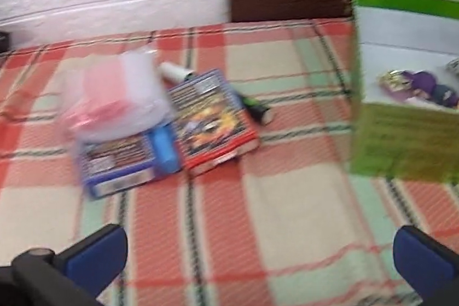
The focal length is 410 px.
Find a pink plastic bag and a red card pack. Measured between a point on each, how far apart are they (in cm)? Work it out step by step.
Pink plastic bag: pixel (110, 97), depth ≈ 29.3 cm
Red card pack: pixel (211, 121), depth ≈ 31.0 cm
Offset in the image plane ≈ 7.8 cm
Depth offset = 31.0 - 29.3 = 1.7 cm
Distance = √(offset in the image plane² + depth offset²) = √(7.8² + 1.7²) = 8.0 cm
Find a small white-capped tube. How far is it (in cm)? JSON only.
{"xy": [174, 72], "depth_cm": 38.5}
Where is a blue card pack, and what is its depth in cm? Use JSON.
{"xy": [121, 157], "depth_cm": 28.7}
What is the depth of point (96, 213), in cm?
26.7
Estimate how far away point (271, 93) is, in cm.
37.5
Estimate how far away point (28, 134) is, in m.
0.331
